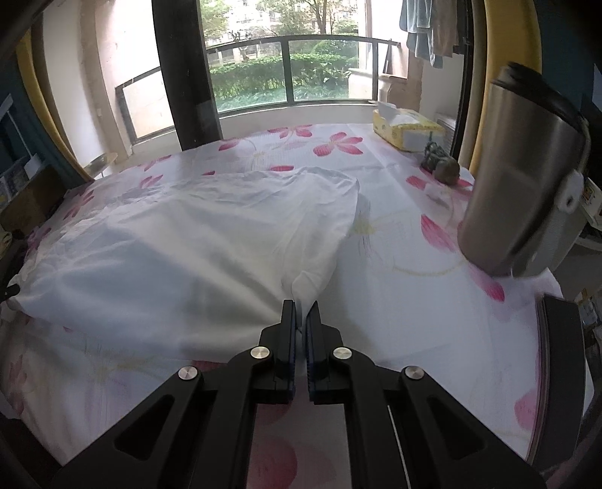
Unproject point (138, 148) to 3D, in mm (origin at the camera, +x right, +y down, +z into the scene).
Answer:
(-1443, -922, 1563)

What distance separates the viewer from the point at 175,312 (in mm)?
136

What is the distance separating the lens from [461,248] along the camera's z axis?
0.17 meters

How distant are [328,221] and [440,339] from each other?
12.1 centimetres

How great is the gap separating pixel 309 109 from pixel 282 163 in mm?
1594

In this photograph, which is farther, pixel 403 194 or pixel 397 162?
pixel 397 162

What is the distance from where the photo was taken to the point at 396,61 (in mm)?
1318

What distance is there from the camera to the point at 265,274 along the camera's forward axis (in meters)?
0.14

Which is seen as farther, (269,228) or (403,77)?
(403,77)

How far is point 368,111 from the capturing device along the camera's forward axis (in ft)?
5.28

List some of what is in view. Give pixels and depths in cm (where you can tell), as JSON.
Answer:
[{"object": "steel flask", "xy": [523, 181]}, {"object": "yellow tissue pack", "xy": [406, 130], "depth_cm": 28.6}]

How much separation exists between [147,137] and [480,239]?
2319mm

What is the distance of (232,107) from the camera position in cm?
158.0

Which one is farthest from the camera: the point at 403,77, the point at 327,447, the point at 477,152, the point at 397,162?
the point at 403,77

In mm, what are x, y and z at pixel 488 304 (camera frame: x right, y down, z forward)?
(146, 42, 132)

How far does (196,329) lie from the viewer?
5.03 inches

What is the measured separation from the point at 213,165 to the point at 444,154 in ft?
1.15

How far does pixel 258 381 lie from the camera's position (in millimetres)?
68
